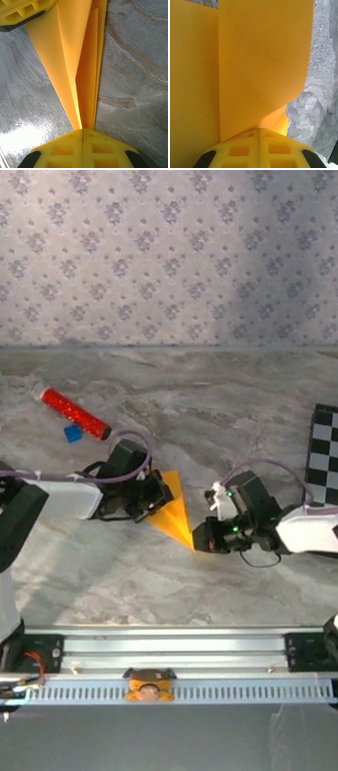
Q: I want to know how far the layers at pixel (x=81, y=70) is from the camera. [centimeters]
A: approximately 9.0 cm
Q: Is the point at (x=51, y=149) nearer to the point the photo was taken from than the point at (x=71, y=90)?
A: yep
Q: The point at (x=88, y=18) — depth in centimeters?
A: approximately 8.1 cm
